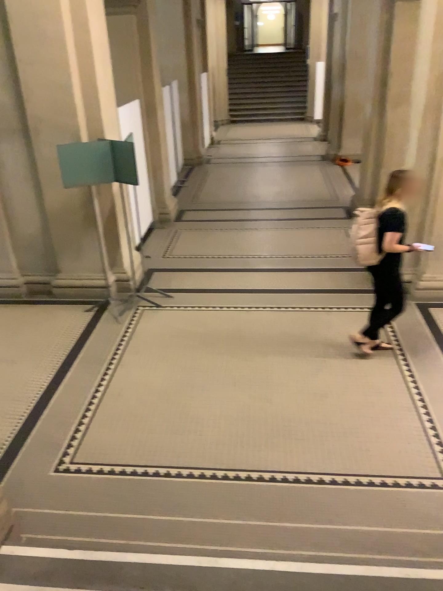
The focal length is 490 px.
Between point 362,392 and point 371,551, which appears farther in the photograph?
point 362,392

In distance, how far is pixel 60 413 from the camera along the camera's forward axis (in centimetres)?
392

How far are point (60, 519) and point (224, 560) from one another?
42.9 inches

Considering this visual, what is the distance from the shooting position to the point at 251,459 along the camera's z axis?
134 inches

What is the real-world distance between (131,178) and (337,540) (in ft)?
11.9

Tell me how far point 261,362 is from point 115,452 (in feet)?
5.10

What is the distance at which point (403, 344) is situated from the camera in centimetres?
466

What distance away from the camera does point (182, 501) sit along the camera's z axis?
313 cm

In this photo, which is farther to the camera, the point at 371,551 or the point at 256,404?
the point at 256,404

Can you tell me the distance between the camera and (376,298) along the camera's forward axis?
14.1 ft

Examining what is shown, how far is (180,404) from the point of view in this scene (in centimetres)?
400

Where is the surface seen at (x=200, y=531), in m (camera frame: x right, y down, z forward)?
(-0.12, 1.44, 2.92)

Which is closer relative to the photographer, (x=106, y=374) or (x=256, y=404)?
(x=256, y=404)

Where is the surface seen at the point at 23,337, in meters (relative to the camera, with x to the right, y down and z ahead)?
(-1.98, 0.48, 4.94)

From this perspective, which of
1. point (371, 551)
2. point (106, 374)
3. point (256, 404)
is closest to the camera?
point (371, 551)

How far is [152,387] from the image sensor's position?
4.20 meters

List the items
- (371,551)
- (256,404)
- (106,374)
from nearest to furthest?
(371,551) < (256,404) < (106,374)

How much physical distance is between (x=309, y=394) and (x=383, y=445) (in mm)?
733

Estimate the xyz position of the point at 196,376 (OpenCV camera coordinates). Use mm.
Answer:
(-215, 769, 4336)

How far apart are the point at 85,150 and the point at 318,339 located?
2.92 metres

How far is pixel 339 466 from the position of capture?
3.31 metres

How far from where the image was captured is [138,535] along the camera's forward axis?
2896 mm

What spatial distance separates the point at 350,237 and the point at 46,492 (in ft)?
9.78
